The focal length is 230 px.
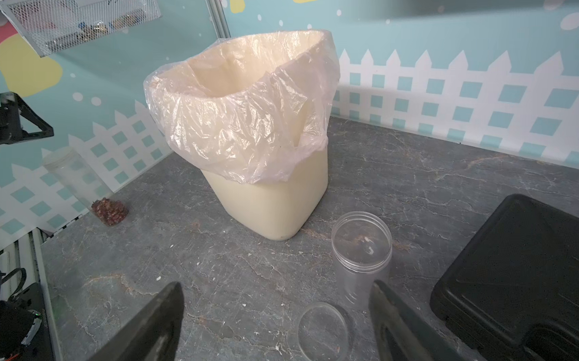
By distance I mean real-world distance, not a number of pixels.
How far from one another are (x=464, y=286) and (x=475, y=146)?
0.383m

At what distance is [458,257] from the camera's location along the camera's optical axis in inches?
11.11

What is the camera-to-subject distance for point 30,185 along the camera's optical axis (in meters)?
0.519

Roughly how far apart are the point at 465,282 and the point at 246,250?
0.302 metres

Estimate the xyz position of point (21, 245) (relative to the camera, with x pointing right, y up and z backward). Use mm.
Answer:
(-647, -146, -518)

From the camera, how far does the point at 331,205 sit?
0.438m

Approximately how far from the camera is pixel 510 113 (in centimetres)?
44.8

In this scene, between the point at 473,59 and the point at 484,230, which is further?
the point at 473,59

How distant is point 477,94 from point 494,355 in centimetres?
41.9

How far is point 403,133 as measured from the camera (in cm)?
54.4

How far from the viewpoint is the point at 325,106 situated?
0.265m

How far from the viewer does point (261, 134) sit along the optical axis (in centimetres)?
20.4

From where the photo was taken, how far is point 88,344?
0.339m

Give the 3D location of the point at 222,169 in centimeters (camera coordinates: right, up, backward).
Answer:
(-7.0, 1.1, -22.9)

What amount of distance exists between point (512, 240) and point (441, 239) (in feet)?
0.291

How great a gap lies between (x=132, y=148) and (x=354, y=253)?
2.342 feet

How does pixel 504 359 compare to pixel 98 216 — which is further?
pixel 98 216

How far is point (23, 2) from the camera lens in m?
0.338

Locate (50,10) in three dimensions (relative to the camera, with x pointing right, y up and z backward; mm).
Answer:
(-428, 283, -368)

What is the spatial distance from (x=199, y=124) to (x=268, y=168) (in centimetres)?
8.1

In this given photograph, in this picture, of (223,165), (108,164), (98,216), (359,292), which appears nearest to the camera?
(223,165)

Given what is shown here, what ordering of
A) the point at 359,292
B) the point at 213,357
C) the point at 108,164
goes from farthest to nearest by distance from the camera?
the point at 108,164, the point at 213,357, the point at 359,292

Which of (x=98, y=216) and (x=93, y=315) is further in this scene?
(x=98, y=216)
